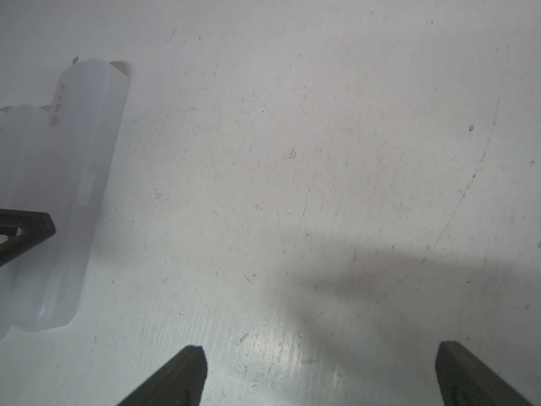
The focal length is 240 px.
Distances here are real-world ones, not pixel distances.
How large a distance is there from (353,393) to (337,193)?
0.304 feet

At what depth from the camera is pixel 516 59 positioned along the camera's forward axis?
0.355ft

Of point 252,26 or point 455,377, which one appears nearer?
point 455,377

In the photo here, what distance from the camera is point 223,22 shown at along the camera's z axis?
19.9 centimetres

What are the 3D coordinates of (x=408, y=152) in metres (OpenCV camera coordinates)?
(0.073, -0.025, 0.122)

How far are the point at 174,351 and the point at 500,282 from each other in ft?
0.596

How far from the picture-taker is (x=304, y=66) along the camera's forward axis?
159mm

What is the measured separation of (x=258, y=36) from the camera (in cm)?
18.1

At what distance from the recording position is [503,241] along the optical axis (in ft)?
0.317

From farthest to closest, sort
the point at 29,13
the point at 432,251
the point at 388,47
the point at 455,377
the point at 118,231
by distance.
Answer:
the point at 29,13
the point at 118,231
the point at 388,47
the point at 432,251
the point at 455,377

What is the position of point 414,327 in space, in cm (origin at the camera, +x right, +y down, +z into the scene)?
(6.7, 5.4, 10.4)

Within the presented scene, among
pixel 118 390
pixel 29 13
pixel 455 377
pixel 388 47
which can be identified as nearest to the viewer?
pixel 455 377

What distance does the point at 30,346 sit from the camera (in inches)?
8.67

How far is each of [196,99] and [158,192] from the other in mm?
72

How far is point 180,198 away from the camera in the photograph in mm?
182

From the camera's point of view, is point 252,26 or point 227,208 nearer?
point 227,208

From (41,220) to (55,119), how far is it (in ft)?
0.383

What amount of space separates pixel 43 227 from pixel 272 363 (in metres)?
0.184

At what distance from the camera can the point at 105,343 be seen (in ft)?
0.611

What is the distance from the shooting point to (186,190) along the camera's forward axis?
0.595ft

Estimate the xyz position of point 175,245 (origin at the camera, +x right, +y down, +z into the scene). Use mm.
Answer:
(-64, 28, 176)

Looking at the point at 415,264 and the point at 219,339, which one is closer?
the point at 415,264

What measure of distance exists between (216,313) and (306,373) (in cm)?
6.2
